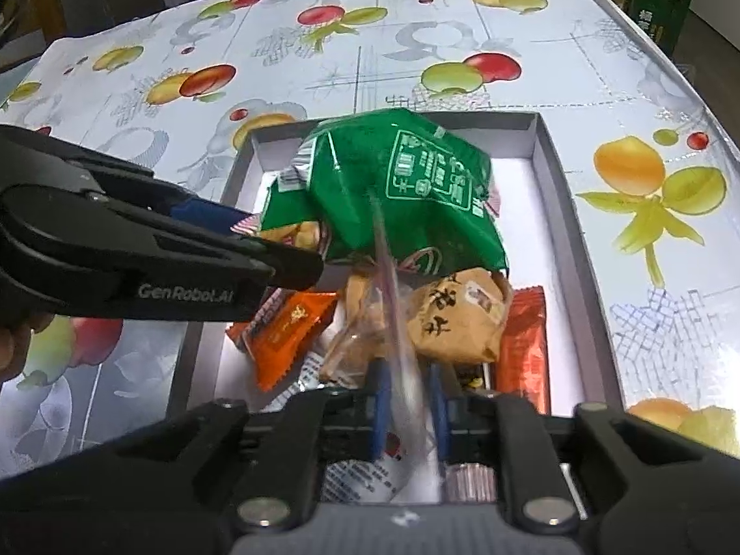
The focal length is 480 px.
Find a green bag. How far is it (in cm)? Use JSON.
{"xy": [660, 3], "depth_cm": 123.7}
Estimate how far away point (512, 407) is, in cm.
9.2
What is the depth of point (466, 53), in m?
0.43
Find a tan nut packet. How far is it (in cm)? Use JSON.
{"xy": [458, 323], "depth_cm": 18.8}
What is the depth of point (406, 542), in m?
0.05
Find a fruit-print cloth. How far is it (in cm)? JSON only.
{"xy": [714, 311], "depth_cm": 23.4}
